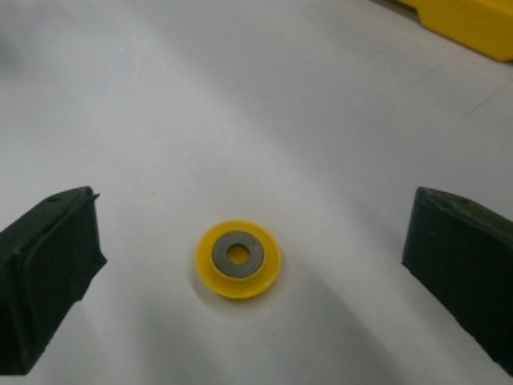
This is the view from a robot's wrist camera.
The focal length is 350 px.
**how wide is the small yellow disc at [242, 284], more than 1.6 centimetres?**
Yep

